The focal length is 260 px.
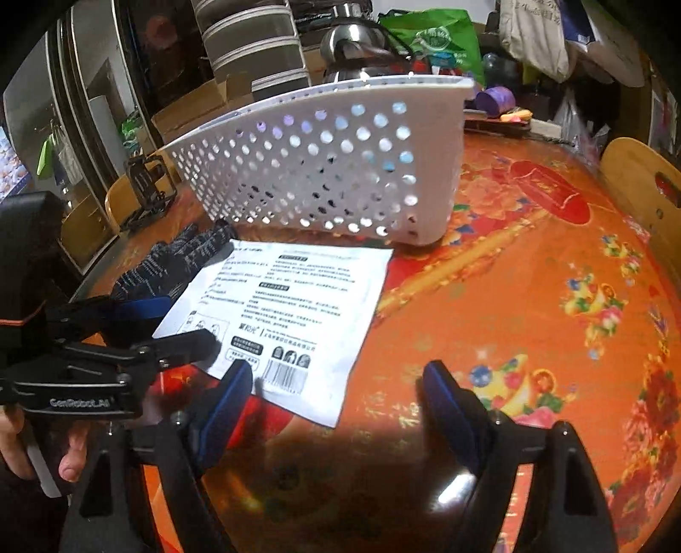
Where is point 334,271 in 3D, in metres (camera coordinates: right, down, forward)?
(-0.002, -0.013, 0.167)

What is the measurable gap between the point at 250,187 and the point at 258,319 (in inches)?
4.51

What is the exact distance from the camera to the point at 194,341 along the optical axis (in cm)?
13.1

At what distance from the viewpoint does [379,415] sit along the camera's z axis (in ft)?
0.396

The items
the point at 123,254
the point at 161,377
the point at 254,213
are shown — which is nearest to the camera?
the point at 161,377

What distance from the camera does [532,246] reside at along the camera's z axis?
0.561ft

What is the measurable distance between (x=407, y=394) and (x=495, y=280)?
0.102 metres

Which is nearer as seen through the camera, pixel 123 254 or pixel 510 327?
pixel 510 327

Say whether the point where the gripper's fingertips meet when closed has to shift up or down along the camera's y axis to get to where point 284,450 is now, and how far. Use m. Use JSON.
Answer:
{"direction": "down", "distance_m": 0.046}

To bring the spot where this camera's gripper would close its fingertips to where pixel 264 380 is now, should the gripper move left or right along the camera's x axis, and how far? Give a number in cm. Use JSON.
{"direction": "left", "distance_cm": 4.1}

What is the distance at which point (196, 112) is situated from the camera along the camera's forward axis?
1.221ft

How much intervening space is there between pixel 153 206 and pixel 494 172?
0.547 metres

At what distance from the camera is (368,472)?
0.102m

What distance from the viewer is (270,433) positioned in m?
0.124

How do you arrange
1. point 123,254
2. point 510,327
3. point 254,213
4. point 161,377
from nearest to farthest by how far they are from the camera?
1. point 510,327
2. point 161,377
3. point 254,213
4. point 123,254

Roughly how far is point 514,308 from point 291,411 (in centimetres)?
15.0

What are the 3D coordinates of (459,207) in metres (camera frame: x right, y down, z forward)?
(0.116, -0.080, 0.220)

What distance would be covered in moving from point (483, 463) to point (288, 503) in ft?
0.312

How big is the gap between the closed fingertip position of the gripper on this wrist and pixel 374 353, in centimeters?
2.5

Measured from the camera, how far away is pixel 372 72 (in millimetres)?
305

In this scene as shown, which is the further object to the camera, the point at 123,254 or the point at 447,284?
the point at 123,254

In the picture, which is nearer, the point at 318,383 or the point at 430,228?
the point at 318,383

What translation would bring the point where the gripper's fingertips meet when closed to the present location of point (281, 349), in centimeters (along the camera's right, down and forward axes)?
(-3.2, -0.5, 1.0)

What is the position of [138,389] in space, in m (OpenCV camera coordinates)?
(-0.088, 0.043, 0.085)

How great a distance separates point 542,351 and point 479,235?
0.111 m

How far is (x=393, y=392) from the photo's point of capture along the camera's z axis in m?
0.127

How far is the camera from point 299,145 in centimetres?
14.6
